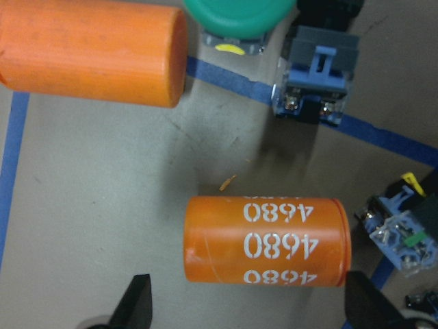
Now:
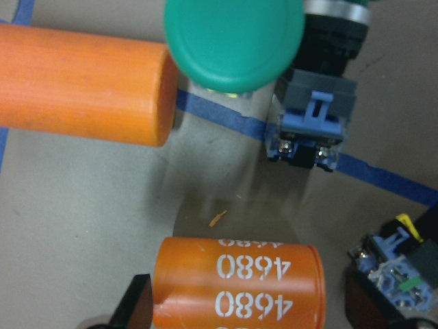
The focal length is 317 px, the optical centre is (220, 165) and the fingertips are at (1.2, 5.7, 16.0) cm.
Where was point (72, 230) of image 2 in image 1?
[89, 197]
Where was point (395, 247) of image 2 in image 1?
[401, 204]
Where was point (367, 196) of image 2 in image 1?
[372, 157]
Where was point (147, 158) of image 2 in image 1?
[159, 125]
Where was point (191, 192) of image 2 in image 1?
[202, 158]
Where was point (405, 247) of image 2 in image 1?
[410, 203]
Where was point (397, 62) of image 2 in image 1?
[399, 23]
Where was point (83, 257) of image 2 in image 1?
[100, 223]
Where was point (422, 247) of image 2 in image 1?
[426, 201]
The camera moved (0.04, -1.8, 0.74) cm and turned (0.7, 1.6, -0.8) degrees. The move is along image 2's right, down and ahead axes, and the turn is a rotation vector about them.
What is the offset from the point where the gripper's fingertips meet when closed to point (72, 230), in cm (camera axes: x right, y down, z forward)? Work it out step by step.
Match in image 1: (89, 197)
Lens distortion: small
With the camera's turn undone = (89, 197) rotated by (-0.7, -1.6, 0.8) degrees = (78, 199)
Parallax in y = 199 − 230 = -31 px
Pixels from centre = 199 − 165 = 34 px
Depth = (focal length × move down − pixels from centre × move ahead) / parallax = (317 × (-1.8) − 34 × 0.74) / (-31) = (-570.6 − 25.16) / (-31) = -595.76 / (-31) = 19.2 cm
Right of the camera = (x − centre x) × depth / focal length = (72 − 220) × 19.2 / 317 = -9.0 cm
Down from the camera = (y − centre y) × depth / focal length = (230 − 165) × 19.2 / 317 = 3.9 cm
Offset = (right, down, depth) − fingertips = (-9.0, 3.9, 19.2) − (1.2, 5.7, 16.0) = (-10.2, -1.8, 3.2) cm
Between the fingers? no
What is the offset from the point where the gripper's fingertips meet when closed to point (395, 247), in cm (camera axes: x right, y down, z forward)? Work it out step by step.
Match in image 1: (401, 204)
Lens distortion: small
With the camera's turn undone = (401, 204) rotated by (-0.7, -1.6, 0.8) degrees = (389, 210)
Parallax in y = 210 − 247 = -37 px
Pixels from centre = 210 − 165 = 45 px
Depth = (focal length × move down − pixels from centre × move ahead) / parallax = (317 × (-1.8) − 45 × 0.74) / (-37) = (-570.6 − 33.3) / (-37) = -603.9 / (-37) = 16.3 cm
Right of the camera = (x − centre x) × depth / focal length = (395 − 220) × 16.3 / 317 = 9.0 cm
Down from the camera = (y − centre y) × depth / focal length = (247 − 165) × 16.3 / 317 = 4.2 cm
Offset = (right, down, depth) − fingertips = (9.0, 4.2, 16.3) − (1.2, 5.7, 16.0) = (7.8, -1.5, 0.3) cm
Between the fingers? no
